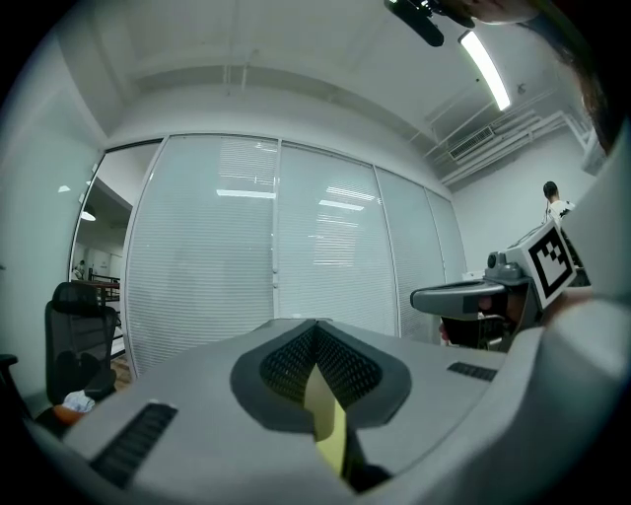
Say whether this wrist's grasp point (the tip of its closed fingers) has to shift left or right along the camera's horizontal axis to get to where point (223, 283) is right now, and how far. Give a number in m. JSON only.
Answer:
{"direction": "left", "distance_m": 0.587}

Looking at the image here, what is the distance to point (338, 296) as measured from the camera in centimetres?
109.8

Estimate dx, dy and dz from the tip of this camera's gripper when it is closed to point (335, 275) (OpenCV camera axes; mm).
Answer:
(148, 155, 1016)

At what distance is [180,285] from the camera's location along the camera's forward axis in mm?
727

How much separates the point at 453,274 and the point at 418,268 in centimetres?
105.5

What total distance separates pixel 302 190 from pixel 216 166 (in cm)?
72.1

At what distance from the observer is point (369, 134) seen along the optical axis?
1.780 metres

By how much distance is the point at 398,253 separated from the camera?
4.627 feet

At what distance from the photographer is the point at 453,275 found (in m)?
1.820

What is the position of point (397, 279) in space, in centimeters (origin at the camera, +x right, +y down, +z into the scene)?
(80.7, 30.4, 133.2)

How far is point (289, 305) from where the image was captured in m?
0.961

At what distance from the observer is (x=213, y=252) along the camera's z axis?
845mm

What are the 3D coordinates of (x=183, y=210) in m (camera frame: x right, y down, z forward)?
(-0.904, -0.262, 0.807)

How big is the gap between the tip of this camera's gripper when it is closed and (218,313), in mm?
976

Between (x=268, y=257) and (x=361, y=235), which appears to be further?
(x=361, y=235)

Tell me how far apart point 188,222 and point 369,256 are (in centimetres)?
143.1

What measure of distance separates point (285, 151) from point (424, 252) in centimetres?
192.4

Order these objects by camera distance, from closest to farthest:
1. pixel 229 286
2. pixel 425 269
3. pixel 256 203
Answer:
1. pixel 229 286
2. pixel 256 203
3. pixel 425 269

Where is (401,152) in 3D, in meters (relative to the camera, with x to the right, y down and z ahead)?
(1.442, -1.613, 2.021)

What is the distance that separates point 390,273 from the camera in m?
1.335

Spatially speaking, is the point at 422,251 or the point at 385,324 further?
the point at 422,251

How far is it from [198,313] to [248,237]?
23.27 inches

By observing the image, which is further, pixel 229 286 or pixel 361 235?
pixel 361 235

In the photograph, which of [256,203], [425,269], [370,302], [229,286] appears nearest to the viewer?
[229,286]

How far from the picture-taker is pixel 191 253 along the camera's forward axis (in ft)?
2.588

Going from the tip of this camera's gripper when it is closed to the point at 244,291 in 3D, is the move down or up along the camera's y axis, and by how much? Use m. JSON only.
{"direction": "down", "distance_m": 0.220}

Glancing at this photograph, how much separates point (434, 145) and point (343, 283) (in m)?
3.271
